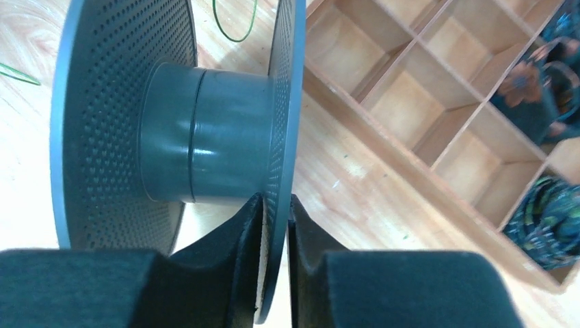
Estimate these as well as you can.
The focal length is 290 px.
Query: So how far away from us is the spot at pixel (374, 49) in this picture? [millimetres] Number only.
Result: 301
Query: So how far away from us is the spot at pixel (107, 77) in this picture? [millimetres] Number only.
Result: 108
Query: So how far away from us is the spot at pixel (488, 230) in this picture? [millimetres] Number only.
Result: 260
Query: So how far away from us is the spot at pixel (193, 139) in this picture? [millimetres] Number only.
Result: 140
